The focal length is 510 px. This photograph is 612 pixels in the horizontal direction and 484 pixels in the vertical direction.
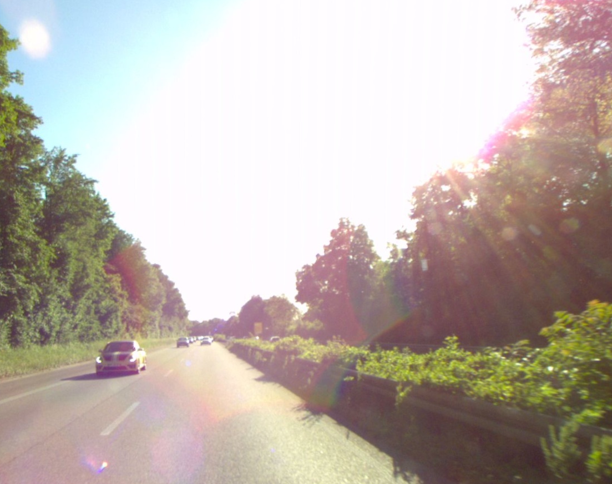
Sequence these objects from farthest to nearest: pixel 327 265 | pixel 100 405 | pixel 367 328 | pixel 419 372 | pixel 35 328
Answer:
pixel 327 265 > pixel 367 328 > pixel 35 328 > pixel 100 405 > pixel 419 372

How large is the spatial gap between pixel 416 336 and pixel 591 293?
20649mm

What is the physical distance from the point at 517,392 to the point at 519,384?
238 mm

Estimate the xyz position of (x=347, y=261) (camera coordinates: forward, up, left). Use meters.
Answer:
(75.46, -3.07, -5.25)

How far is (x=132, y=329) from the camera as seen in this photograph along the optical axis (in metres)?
71.9

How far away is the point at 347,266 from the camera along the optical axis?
70579 mm

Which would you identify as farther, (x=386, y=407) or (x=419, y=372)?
(x=386, y=407)

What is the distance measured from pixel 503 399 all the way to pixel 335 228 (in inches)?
2731

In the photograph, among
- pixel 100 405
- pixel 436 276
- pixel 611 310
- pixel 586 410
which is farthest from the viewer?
pixel 436 276

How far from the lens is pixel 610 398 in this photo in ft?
15.8

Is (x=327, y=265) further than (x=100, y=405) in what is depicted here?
Yes

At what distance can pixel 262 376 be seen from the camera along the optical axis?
18900mm

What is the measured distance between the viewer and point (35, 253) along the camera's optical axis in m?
29.7

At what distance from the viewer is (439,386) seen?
6.62 meters

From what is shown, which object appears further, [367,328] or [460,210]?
[367,328]

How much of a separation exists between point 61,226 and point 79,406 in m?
33.2

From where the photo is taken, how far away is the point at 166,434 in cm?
787

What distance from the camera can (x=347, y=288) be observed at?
67892 mm

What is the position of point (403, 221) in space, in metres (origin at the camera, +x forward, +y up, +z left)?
(50.49, 1.50, -8.39)

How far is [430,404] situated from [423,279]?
38.2m

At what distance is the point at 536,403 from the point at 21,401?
1202 cm

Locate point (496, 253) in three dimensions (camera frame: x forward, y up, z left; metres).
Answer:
(36.57, -1.10, -12.01)

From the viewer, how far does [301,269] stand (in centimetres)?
7979
